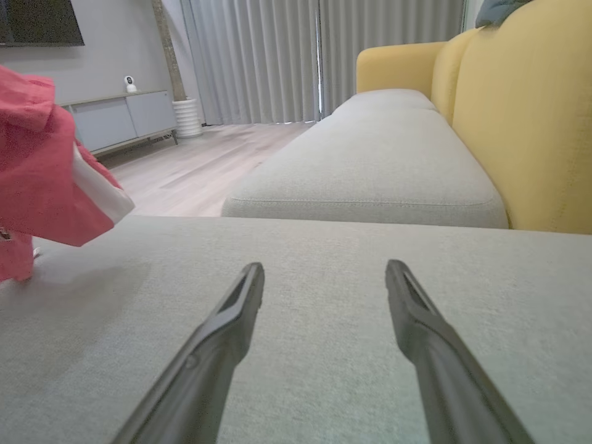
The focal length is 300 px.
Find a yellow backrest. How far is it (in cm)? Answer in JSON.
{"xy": [578, 118], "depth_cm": 38.4}
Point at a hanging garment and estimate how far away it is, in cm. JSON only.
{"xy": [12, 161], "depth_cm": 22.3}
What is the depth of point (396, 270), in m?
0.10
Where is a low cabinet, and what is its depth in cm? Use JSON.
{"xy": [123, 118], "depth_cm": 232.6}
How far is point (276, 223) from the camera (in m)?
0.41
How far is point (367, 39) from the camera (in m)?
3.08
